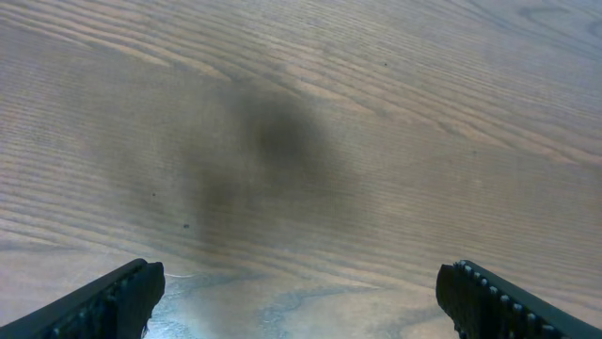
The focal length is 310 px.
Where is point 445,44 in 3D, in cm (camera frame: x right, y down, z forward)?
(18.9, -16.6, 40.3)

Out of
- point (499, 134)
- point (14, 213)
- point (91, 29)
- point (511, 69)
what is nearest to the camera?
point (14, 213)

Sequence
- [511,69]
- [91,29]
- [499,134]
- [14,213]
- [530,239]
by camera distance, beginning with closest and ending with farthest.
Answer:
[14,213]
[91,29]
[530,239]
[499,134]
[511,69]

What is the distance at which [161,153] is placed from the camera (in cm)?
27.4

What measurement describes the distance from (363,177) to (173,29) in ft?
0.822

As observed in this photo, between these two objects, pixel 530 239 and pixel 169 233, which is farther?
pixel 530 239

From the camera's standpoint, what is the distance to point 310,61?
344 mm

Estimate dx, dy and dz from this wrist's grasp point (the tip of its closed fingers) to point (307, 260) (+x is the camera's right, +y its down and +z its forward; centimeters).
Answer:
(0.4, 4.7, 17.9)

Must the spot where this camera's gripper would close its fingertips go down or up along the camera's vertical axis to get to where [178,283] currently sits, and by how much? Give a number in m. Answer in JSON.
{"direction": "down", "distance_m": 0.058}

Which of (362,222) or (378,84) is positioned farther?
(378,84)

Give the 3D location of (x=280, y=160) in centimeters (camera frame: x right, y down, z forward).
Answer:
(-2.2, -0.9, 29.8)

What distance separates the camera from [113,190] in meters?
0.255

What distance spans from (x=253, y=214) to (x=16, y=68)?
9.72 inches

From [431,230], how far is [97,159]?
1.048ft

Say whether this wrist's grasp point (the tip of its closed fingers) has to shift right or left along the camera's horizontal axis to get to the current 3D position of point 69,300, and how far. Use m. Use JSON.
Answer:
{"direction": "left", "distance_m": 0.051}

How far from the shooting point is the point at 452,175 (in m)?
0.339

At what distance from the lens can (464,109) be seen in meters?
0.374

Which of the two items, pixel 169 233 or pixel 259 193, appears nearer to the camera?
pixel 169 233

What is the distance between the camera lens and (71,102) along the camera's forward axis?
27.0cm

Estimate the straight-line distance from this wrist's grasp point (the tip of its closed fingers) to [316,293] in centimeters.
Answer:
18.7

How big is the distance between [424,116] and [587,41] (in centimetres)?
35.6

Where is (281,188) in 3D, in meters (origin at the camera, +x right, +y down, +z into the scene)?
(-0.020, 0.018, 0.289)

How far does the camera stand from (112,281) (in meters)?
0.077

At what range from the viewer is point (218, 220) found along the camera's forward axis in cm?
26.7

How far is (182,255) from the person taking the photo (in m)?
0.252

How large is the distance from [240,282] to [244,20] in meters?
0.277

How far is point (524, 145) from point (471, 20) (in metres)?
0.193
